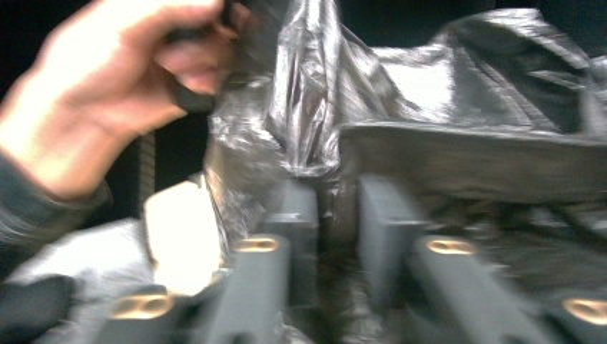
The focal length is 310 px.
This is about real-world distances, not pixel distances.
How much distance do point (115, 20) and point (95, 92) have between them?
4.6 cm

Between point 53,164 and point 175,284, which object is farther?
point 175,284

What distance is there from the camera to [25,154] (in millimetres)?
195

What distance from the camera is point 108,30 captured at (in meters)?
0.178

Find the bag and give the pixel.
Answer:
(464, 70)

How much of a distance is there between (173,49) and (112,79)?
1.64 inches

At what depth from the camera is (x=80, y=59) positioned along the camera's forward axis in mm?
182

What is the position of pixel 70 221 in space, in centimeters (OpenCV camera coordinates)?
(-16.7, 3.6, 22.2)

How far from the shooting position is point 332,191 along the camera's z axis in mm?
104

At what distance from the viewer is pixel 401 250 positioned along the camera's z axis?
74 mm

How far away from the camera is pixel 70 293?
0.373 metres

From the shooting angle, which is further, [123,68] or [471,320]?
[123,68]

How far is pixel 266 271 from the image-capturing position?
0.204 ft

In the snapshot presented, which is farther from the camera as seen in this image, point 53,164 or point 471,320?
point 53,164

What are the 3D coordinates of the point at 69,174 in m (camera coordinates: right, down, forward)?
(-0.157, 0.001, 0.207)

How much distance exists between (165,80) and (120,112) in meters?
0.036

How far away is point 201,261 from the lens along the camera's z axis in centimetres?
39.3

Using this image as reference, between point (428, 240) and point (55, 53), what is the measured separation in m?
0.229
